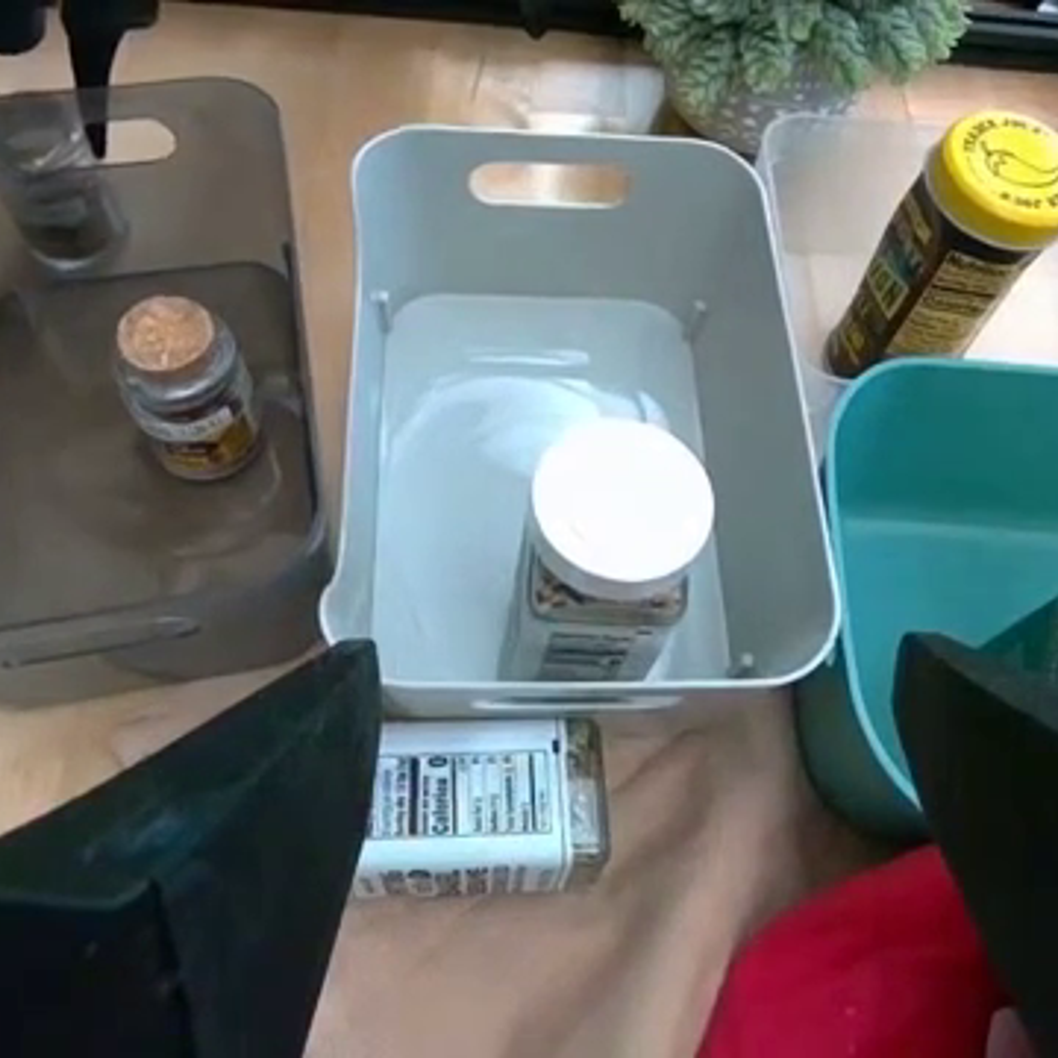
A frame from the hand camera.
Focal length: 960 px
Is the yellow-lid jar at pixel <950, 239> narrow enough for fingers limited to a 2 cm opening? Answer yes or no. no
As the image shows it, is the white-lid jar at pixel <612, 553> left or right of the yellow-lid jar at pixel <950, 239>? left
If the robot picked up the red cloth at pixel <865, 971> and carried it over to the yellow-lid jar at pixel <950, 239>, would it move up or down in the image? up
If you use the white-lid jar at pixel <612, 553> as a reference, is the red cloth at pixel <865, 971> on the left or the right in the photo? right
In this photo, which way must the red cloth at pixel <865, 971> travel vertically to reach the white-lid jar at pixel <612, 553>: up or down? up
